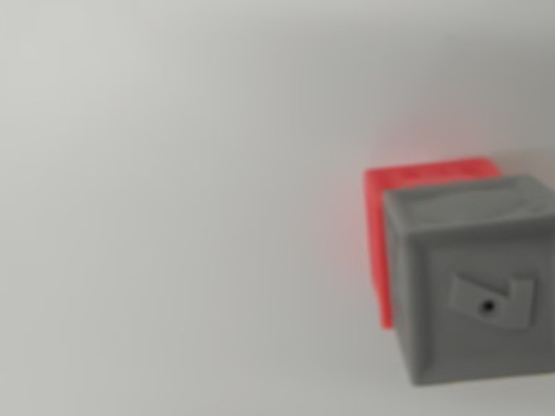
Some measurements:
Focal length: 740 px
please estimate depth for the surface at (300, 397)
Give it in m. 0.358 m
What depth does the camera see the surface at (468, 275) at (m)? 0.230 m
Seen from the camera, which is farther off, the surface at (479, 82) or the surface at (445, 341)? The surface at (479, 82)
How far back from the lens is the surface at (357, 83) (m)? 0.318 m
